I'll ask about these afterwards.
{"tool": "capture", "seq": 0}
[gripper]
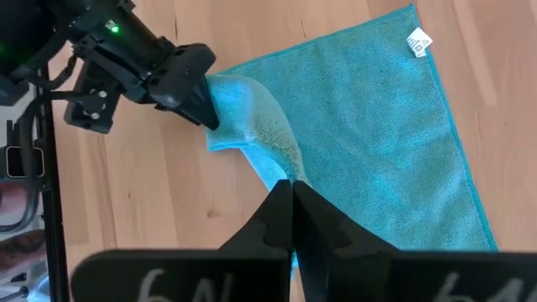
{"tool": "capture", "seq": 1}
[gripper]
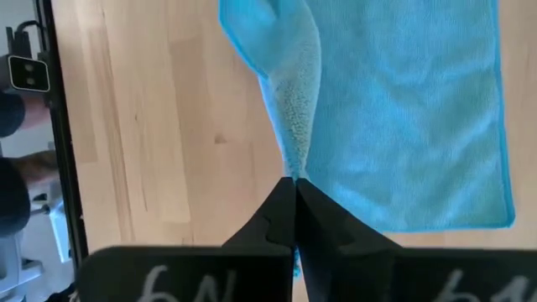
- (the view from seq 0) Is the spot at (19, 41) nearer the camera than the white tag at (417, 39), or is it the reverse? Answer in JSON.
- {"value": "spot at (19, 41)"}
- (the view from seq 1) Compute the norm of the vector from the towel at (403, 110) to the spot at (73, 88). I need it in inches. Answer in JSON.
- {"value_in": 17.2}
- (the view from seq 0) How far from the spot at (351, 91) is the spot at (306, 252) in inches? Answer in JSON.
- {"value_in": 10.1}
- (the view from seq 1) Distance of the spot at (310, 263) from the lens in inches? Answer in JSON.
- {"value_in": 3.1}
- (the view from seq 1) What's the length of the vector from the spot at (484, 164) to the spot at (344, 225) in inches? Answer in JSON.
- {"value_in": 10.3}
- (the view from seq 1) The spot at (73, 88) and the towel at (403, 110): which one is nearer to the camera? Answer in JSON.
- {"value": "towel at (403, 110)"}
